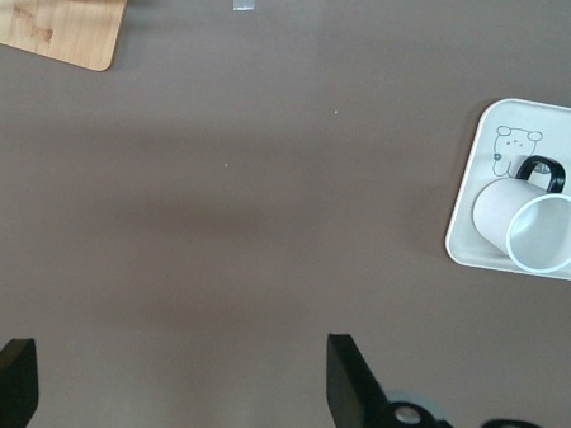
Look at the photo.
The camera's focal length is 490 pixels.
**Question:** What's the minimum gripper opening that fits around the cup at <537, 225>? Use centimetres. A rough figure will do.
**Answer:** 9 cm

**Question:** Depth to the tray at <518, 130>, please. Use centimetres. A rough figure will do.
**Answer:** 60 cm

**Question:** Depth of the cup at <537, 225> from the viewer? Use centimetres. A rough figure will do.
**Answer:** 62 cm

